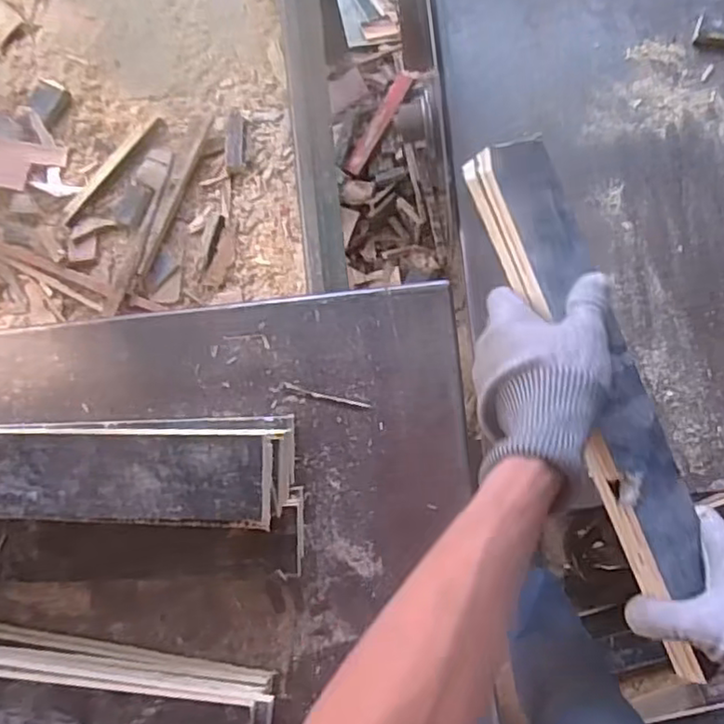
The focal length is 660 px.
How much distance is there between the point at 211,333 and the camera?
64.5cm

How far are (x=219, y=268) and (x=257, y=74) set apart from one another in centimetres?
22.1

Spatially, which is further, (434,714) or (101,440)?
(101,440)

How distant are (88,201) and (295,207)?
22.9cm

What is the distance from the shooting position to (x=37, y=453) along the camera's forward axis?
1.719 feet

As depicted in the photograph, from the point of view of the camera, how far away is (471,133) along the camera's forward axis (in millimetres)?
626

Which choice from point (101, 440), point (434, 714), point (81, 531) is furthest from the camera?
point (81, 531)

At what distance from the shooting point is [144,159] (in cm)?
74.9

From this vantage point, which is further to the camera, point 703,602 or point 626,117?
point 626,117

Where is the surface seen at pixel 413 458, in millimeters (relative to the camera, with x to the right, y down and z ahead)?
(52, 90, 613)

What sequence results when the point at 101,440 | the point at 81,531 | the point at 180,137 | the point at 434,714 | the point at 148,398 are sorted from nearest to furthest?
the point at 434,714, the point at 101,440, the point at 81,531, the point at 148,398, the point at 180,137

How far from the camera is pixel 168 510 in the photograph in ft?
1.669

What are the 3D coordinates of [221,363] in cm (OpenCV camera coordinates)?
(-12.8, 0.2, 64.6)

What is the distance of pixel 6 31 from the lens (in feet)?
2.604

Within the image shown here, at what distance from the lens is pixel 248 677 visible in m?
0.588

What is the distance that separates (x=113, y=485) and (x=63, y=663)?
196 mm

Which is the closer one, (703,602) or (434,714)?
(434,714)

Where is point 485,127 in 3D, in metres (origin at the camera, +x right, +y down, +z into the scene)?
(0.122, -0.223, 0.627)

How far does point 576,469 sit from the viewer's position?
1.209ft

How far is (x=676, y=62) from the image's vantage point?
0.614m

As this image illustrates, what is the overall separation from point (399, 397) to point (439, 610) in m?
0.300

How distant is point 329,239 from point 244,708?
1.477ft

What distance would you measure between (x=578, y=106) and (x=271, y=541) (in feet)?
1.616
